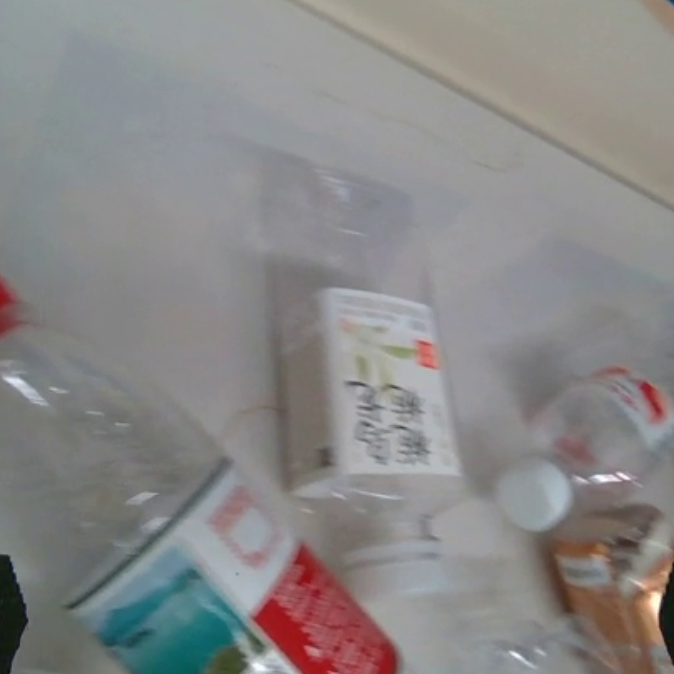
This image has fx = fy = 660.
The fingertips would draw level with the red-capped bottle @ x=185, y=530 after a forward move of 7.8 centimetres.
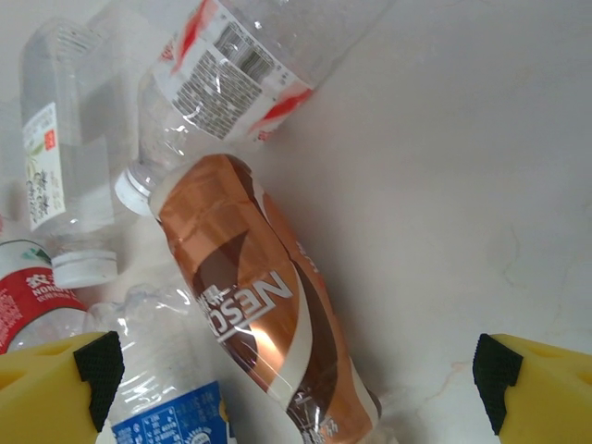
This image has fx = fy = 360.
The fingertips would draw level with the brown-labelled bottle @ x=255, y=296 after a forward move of 4.5 centimetres.
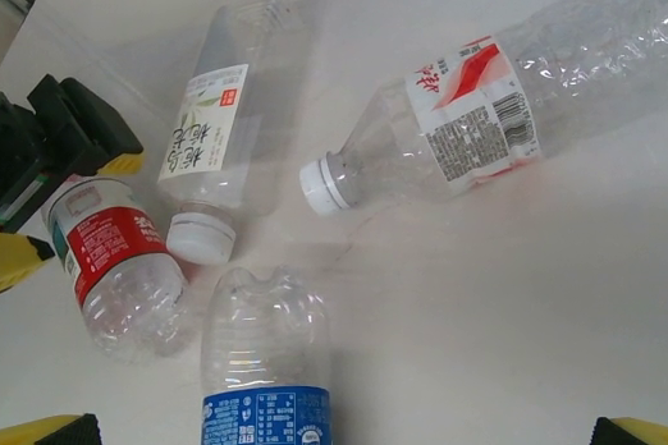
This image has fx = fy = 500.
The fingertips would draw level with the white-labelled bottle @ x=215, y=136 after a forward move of 24.4 centimetres.
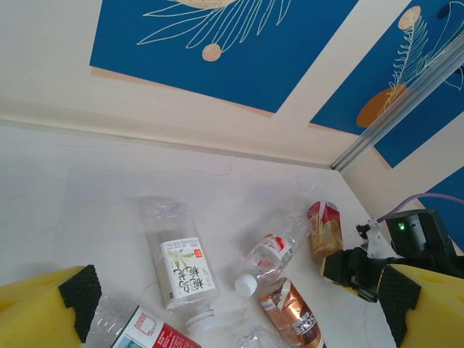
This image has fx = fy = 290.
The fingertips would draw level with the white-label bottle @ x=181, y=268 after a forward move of 22.5 centimetres.
